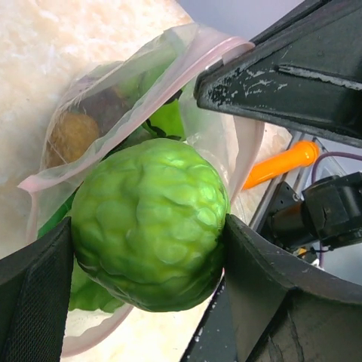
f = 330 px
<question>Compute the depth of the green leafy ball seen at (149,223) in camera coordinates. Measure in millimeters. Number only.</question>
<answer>113</answer>
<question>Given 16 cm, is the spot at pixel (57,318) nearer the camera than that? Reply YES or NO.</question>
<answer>YES</answer>
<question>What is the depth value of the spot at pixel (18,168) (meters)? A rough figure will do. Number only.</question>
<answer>0.32</answer>
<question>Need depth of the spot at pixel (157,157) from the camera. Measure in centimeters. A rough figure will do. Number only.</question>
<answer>12</answer>
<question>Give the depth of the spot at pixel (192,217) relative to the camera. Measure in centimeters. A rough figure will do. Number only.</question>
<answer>12</answer>
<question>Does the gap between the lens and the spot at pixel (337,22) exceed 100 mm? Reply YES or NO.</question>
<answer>YES</answer>
